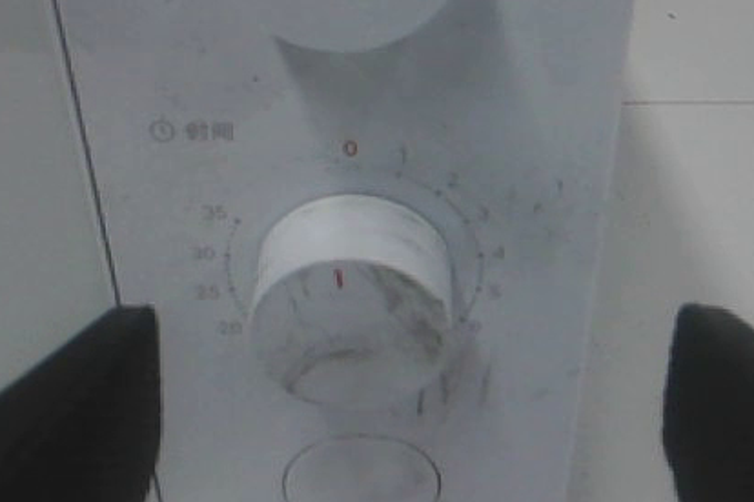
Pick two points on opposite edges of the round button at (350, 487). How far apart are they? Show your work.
True size ≈ 3.6 cm
Opposite edges: (283, 487), (439, 487)
Size in pixels = 439 - 283 = 156 px
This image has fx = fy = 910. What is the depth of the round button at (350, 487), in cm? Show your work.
Distance = focal length * true size / size in pixels = 910 * 3.6 / 156 = 21.0 cm
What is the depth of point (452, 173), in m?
0.164
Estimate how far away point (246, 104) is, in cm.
15.6
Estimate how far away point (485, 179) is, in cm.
16.5
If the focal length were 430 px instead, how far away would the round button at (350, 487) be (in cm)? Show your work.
Distance = focal length * true size / size in pixels = 430 * 3.6 / 156 = 9.9 cm
